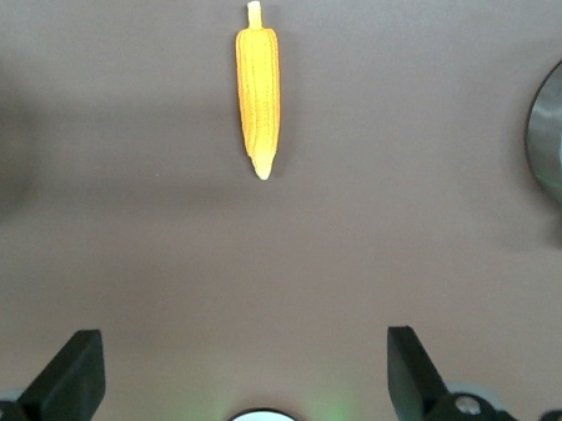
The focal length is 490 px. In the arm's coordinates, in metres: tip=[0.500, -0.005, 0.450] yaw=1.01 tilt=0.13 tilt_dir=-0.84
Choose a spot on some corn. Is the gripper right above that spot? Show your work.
Corn: pixel (257, 44)
Spot straight below the gripper: (278, 124)
Offset right in the picture ≈ -0.022 m
Offset up in the picture ≈ 0.092 m
Picture right, in the arm's axes = (cos(yaw), sin(yaw)) = (cos(1.01), sin(1.01)) = (0.532, 0.847)
Picture up, in the arm's axes = (-sin(yaw), cos(yaw)) = (-0.847, 0.532)
Move = offset right * picture right + offset up * picture up = -0.022 * (0.532, 0.847) + 0.092 * (-0.847, 0.532) = (-0.090, 0.030) m
New position = tip + move = (0.500, -0.005) + (-0.090, 0.030) = (0.410, 0.025) m
Distance to move = sqrt((-0.090)^2 + 0.030^2) = 0.095 m
Lined up (within 0.02 m)? 0.095 >= 0.02, so no
